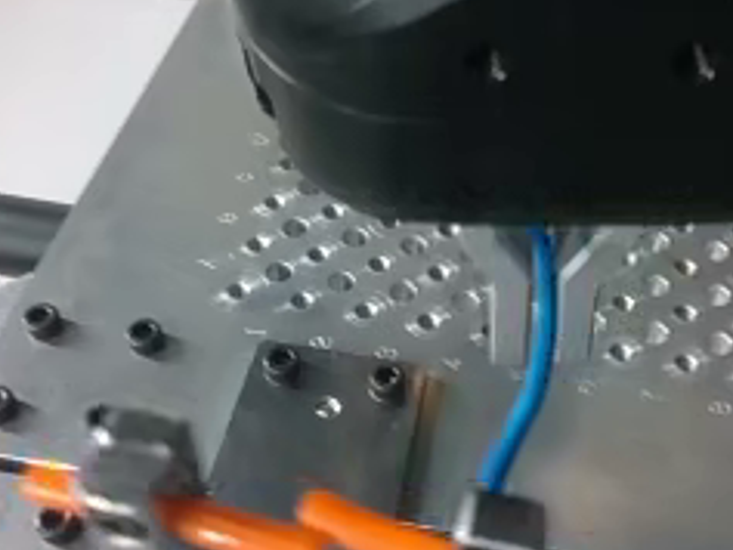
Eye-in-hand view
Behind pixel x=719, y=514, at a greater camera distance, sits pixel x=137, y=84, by 125 cm.
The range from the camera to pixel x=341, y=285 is 30 cm.
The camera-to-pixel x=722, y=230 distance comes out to 32 cm.
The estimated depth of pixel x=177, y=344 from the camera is 28 cm.
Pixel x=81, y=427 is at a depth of 27 cm.
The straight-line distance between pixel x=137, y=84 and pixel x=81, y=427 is 130 cm.
